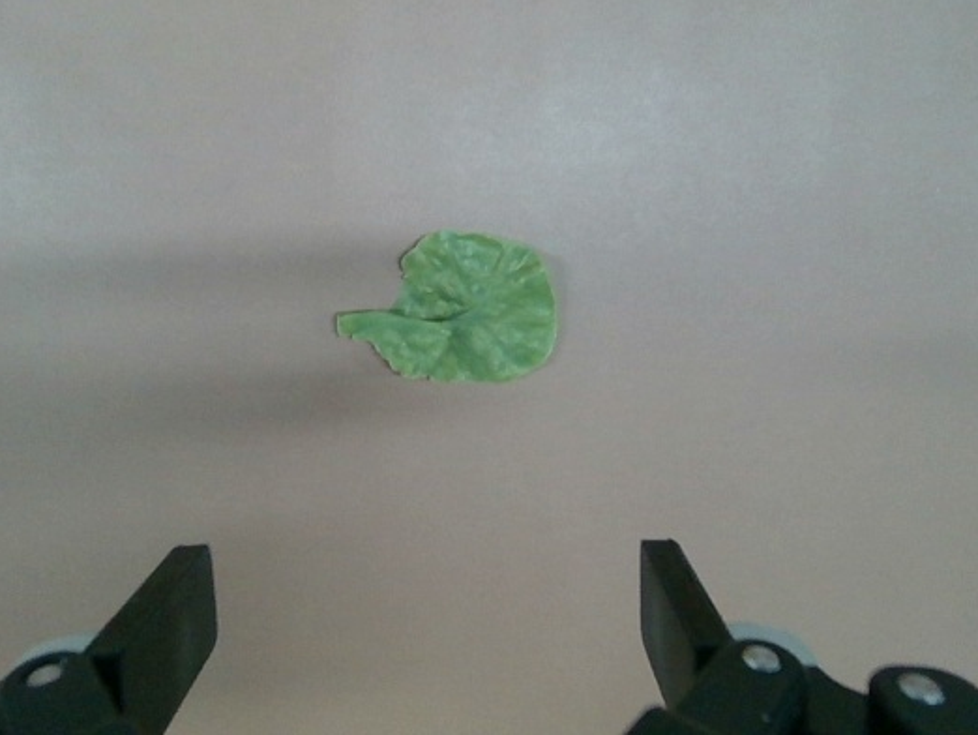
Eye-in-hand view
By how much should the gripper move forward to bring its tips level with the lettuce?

I'd say 32.9 centimetres.

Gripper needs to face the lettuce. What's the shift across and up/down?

The offset is 0.5 centimetres right and 0.8 centimetres up.

